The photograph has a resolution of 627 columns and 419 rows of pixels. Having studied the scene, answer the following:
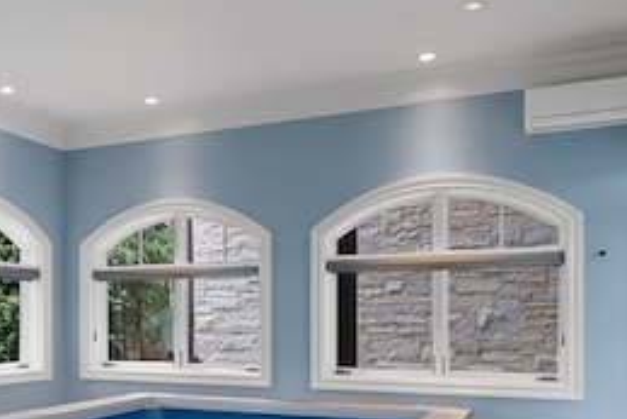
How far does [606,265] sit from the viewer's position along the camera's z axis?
5102 mm

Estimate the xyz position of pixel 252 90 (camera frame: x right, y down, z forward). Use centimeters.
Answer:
(-52, -92, 582)

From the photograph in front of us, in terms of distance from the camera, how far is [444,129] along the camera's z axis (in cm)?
554

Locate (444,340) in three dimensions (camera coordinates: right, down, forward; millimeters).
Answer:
(946, 1001, 5452)

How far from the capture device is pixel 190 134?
6.21 metres

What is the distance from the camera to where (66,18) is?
4.24m

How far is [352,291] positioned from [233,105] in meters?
1.83

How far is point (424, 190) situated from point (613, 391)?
1.86 m

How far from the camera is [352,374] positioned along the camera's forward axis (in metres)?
5.57

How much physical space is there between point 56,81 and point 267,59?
1.60 metres

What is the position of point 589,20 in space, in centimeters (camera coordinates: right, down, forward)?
(159, -108, 483)

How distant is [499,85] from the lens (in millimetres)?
5445

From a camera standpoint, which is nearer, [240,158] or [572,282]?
[572,282]

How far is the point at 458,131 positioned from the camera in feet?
18.1

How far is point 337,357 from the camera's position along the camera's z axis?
5679 mm

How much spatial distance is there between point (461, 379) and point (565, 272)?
40.0 inches

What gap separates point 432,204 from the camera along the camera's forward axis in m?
5.63

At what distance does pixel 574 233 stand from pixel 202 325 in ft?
9.93

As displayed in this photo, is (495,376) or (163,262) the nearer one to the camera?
(495,376)

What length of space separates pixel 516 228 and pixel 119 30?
3072 mm

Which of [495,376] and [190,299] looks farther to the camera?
[190,299]
